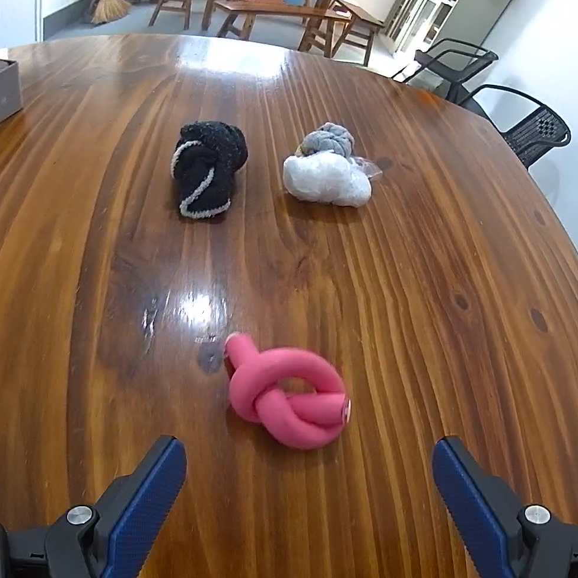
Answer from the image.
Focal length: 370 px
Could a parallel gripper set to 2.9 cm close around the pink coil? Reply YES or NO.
NO
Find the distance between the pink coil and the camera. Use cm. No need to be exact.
18 cm
